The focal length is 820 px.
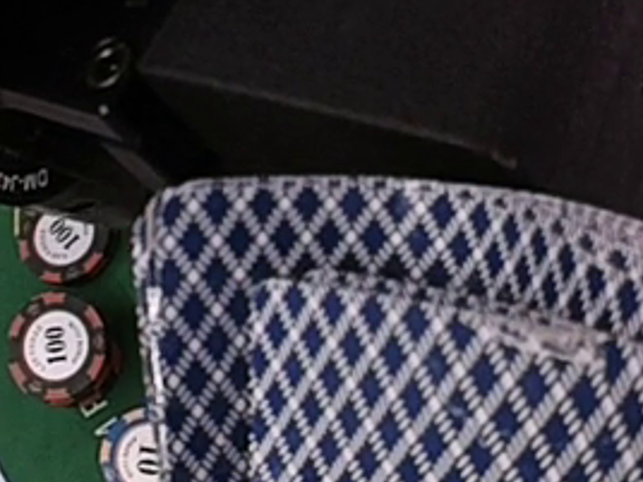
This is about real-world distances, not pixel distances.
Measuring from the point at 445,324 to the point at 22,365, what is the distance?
10.17 inches

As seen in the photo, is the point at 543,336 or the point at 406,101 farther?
the point at 406,101

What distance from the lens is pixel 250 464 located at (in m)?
0.07

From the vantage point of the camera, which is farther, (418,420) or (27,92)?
(27,92)

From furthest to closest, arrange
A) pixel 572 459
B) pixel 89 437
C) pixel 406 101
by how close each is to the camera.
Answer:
pixel 89 437
pixel 406 101
pixel 572 459

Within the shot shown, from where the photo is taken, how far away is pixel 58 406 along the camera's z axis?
288 millimetres

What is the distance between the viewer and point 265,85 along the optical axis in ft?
0.28

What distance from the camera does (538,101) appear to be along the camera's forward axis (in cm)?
7.5

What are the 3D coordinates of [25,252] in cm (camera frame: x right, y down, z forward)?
(-12.1, 0.6, 31.9)

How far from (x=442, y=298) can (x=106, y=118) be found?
2.00 inches

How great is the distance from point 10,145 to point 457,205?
8.9 cm

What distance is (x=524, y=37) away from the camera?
2.99 inches

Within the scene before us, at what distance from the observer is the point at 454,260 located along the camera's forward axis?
0.214 feet

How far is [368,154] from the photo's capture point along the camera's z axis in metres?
0.08

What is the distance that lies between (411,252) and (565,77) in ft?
0.08

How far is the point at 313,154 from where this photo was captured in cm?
9.0

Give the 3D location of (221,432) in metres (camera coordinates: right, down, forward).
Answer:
(-0.009, 0.017, 0.072)

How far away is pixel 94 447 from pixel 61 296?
59 mm

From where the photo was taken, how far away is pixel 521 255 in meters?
0.06

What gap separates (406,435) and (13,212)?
0.31 meters

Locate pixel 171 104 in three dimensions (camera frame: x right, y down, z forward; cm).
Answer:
(-1.8, -1.6, 9.7)

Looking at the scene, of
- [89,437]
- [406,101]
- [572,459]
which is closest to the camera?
[572,459]
